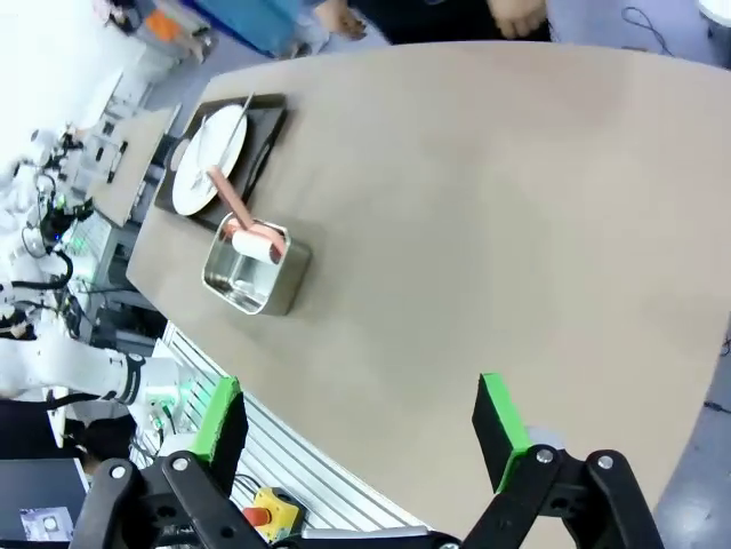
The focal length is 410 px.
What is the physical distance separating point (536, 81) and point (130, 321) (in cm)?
234.1

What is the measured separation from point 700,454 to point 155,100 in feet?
19.93

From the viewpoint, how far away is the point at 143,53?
14.052 feet

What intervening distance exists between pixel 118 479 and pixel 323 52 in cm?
272.7

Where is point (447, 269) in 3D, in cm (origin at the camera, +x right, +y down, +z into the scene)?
(9.1, -1.5, 46.1)

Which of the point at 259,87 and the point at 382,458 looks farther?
the point at 259,87

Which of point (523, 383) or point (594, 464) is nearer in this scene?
point (594, 464)

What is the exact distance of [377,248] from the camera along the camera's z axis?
525 millimetres

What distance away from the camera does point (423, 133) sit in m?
0.53

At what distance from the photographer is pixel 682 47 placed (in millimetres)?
1037

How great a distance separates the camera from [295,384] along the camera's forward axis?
546 mm

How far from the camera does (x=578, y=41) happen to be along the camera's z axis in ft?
4.25

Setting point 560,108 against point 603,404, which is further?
point 560,108

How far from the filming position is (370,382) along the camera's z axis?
1.573 ft

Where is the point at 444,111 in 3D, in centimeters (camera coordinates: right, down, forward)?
(10.6, -23.1, 52.2)

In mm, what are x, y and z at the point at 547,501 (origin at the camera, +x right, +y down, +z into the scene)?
(46, 55, 88)

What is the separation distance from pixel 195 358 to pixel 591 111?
95.3cm

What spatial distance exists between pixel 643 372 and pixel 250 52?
392.5cm

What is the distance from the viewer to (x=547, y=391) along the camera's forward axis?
362 millimetres

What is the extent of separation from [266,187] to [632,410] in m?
0.64

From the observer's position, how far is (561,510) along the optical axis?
8.9 cm

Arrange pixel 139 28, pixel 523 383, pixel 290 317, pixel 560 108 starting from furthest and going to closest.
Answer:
pixel 139 28
pixel 290 317
pixel 560 108
pixel 523 383

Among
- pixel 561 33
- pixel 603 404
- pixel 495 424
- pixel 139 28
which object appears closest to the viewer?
pixel 495 424
